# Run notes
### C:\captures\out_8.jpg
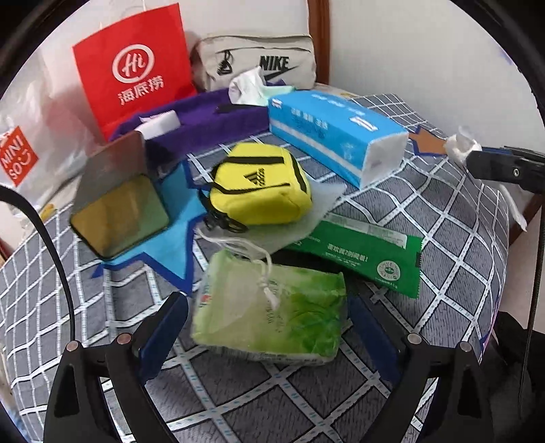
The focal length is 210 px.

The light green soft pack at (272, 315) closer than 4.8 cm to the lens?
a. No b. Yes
a.
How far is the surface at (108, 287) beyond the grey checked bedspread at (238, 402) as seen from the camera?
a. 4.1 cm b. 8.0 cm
a.
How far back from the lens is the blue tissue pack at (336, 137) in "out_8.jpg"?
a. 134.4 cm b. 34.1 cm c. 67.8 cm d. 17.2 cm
d.
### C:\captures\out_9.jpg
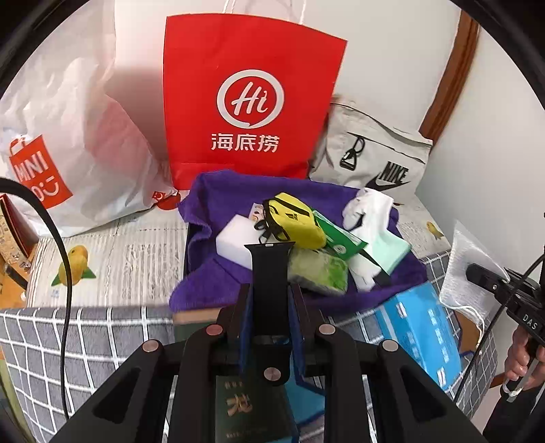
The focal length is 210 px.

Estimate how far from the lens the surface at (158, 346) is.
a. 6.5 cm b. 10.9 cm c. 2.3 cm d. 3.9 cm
a.
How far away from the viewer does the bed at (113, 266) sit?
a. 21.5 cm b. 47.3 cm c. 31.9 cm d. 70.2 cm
a.
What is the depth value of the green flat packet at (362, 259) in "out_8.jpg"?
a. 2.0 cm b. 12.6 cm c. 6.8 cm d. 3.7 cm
b.
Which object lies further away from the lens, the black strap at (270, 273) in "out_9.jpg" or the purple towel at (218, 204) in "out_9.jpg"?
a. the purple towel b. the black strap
a.
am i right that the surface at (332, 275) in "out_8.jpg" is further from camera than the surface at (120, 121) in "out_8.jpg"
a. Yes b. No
b.
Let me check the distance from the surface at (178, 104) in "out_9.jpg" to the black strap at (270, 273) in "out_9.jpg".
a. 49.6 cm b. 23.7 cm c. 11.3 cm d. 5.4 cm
b.
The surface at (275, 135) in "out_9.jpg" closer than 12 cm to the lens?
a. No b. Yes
a.
